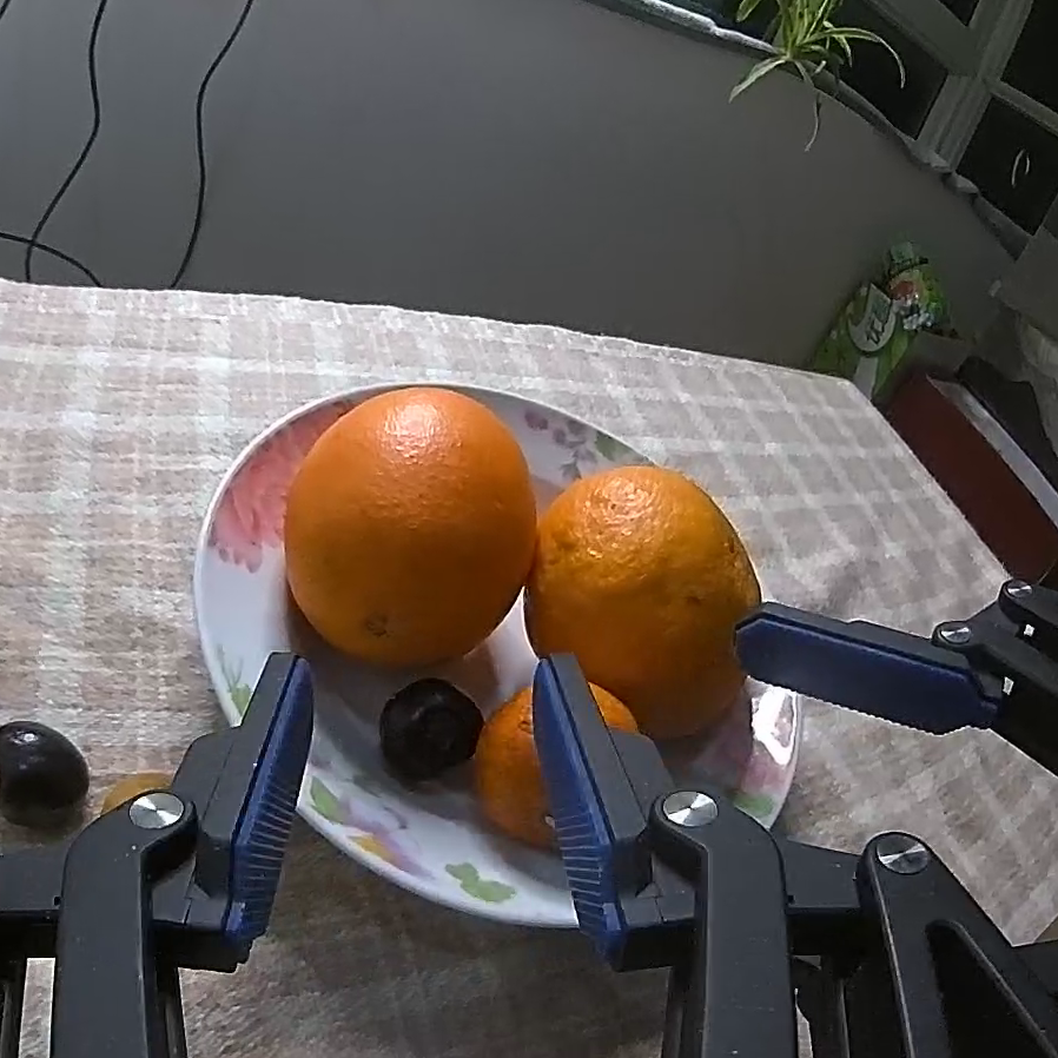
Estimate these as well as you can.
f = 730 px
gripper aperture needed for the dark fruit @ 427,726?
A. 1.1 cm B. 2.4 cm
B.
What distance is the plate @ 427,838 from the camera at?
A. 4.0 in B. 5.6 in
B.
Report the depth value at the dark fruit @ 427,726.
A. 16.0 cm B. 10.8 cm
A.
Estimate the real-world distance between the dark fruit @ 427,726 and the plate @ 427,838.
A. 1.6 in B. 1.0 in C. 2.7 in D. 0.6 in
B.
